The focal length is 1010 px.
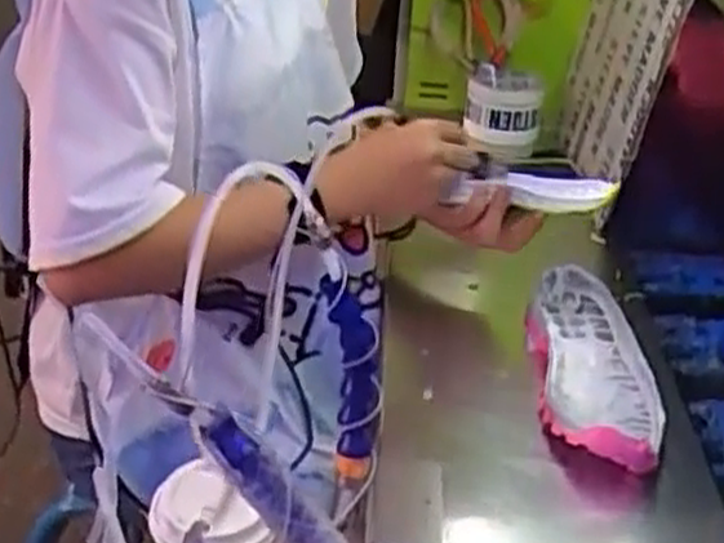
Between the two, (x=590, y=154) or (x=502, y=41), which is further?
(x=502, y=41)

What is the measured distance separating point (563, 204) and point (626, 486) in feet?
0.819

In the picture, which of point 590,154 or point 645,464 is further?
point 590,154

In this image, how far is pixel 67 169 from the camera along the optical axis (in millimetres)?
717

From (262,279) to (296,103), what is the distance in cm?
16.6

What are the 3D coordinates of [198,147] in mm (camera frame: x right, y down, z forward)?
(-137, -104, 839)

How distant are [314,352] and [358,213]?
0.473ft

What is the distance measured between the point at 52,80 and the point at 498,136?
2.585ft

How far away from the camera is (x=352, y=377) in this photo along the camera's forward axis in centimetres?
71.1

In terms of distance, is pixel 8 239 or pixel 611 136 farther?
pixel 611 136

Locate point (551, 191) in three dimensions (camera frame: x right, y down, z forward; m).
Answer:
(0.167, -0.071, 0.891)

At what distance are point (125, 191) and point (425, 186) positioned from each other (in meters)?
0.280

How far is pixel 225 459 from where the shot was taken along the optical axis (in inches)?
21.85

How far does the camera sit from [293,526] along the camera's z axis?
56.6 cm

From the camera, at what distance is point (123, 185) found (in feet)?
2.443

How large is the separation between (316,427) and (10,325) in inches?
19.68

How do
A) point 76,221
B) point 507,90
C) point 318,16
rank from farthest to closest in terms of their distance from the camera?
1. point 507,90
2. point 318,16
3. point 76,221

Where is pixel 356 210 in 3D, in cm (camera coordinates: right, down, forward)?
(-0.5, -6.0, 99.6)

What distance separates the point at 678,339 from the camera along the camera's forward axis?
1.013m

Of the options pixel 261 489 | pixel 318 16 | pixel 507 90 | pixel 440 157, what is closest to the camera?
pixel 261 489

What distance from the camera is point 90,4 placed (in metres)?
0.713

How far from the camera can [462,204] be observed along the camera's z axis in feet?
2.991

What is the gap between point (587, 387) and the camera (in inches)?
32.65
